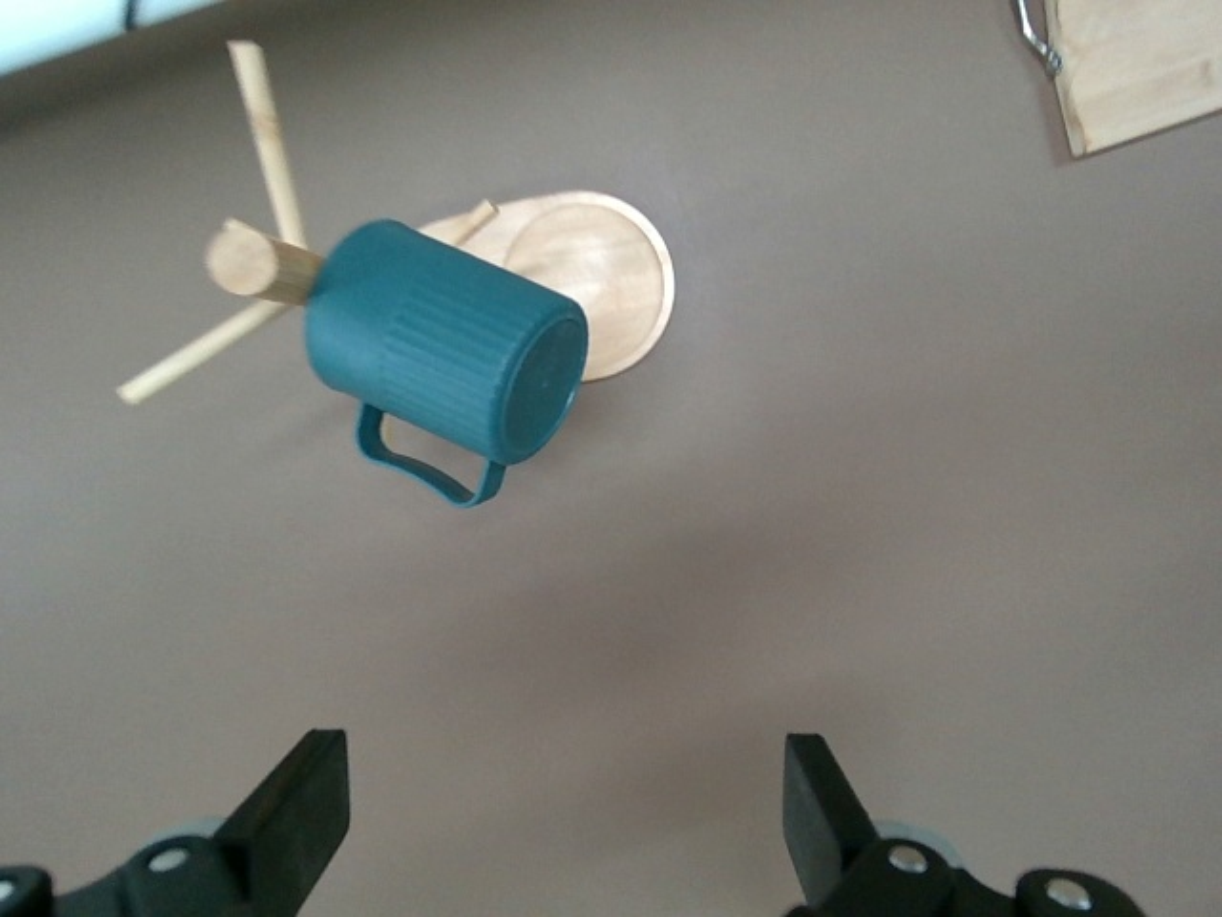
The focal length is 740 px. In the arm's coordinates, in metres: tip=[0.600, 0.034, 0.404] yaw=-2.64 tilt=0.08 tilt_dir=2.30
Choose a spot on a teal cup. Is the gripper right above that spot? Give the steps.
Teal cup: pixel (440, 339)
Spot straight below the gripper: (593, 460)
Offset right in the image ≈ -0.057 m
Offset up in the image ≈ 0.092 m
Image right, in the arm's axes = (cos(yaw), sin(yaw)) = (cos(-2.64), sin(-2.64)) = (-0.877, -0.481)
Image up, in the arm's axes = (-sin(yaw), cos(yaw)) = (0.481, -0.877)
Move = offset right · image right + offset up · image up = -0.057 · (-0.877, -0.481) + 0.092 · (0.481, -0.877) = (0.094, -0.053) m
New position = tip + move = (0.600, 0.034) + (0.094, -0.053) = (0.694, -0.019) m
Distance to move = √(0.094² + (-0.053)²) = 0.108 m
Lined up (within 0.02 m)? 0.108 ≥ 0.02, so no
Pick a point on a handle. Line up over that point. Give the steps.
Handle: pixel (371, 440)
Spot straight below the gripper: (593, 460)
Offset right in the image ≈ -0.121 m
Offset up in the image ≈ 0.038 m
Image right, in the arm's axes = (cos(yaw), sin(yaw)) = (cos(-2.64), sin(-2.64)) = (-0.877, -0.481)
Image up, in the arm's axes = (-sin(yaw), cos(yaw)) = (0.481, -0.877)
Move = offset right · image right + offset up · image up = -0.121 · (-0.877, -0.481) + 0.038 · (0.481, -0.877) = (0.124, 0.025) m
New position = tip + move = (0.600, 0.034) + (0.124, 0.025) = (0.724, 0.059) m
Distance to move = √(0.124² + 0.025²) = 0.126 m
Lined up before the move (within 0.02 m)? 0.126 ≥ 0.02, so no
